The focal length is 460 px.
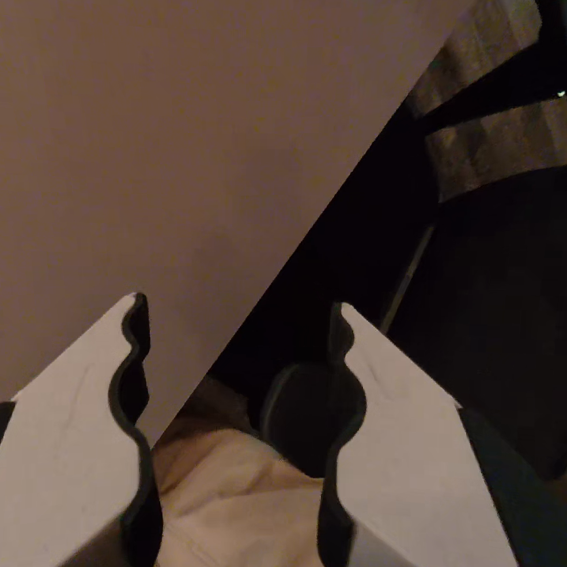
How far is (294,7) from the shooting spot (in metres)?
0.428

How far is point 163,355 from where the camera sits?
0.352 m

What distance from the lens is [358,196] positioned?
2.325 ft

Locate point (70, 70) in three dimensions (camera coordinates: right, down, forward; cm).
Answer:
(-14.1, -13.5, 31.7)

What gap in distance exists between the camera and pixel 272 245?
0.415 meters

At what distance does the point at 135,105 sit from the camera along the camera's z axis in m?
0.343

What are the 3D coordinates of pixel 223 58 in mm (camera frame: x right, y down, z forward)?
(-49, -169, 387)

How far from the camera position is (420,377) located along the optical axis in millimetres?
101

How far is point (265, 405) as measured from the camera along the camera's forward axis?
337 millimetres

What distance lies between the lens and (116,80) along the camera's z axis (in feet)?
1.101

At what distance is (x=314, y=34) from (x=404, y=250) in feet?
1.435

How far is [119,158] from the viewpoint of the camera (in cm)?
33.5

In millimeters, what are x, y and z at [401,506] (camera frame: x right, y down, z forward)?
(18, 35, 69)
